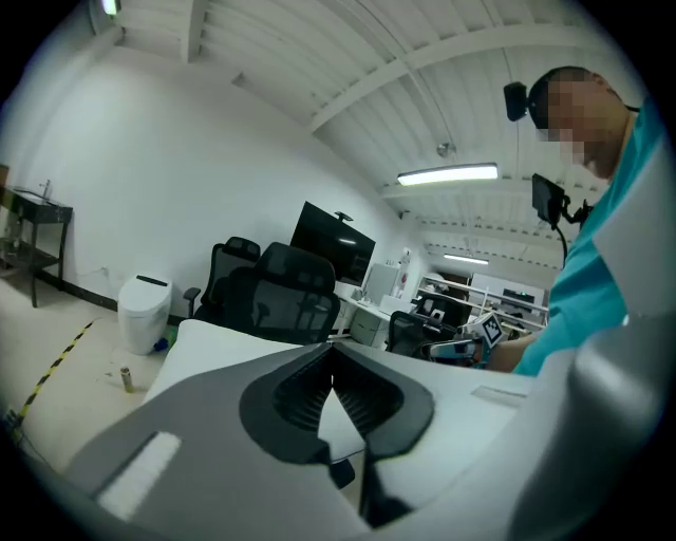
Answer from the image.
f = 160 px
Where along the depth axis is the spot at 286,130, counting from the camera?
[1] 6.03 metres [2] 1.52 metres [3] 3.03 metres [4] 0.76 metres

[2] 1.52 metres

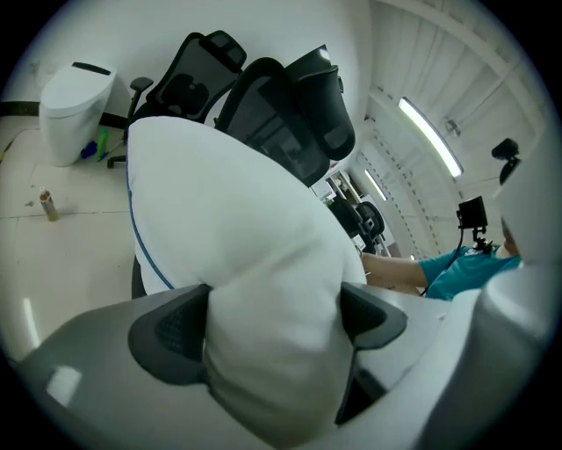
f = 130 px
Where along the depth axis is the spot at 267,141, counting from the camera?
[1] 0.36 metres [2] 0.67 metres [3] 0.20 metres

[1] 0.36 metres

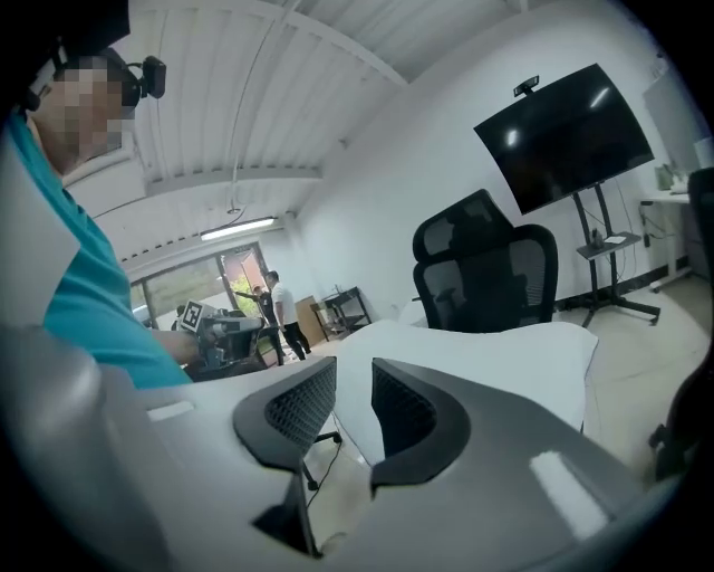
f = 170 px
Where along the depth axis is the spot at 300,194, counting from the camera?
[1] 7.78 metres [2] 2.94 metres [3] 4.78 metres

[2] 2.94 metres

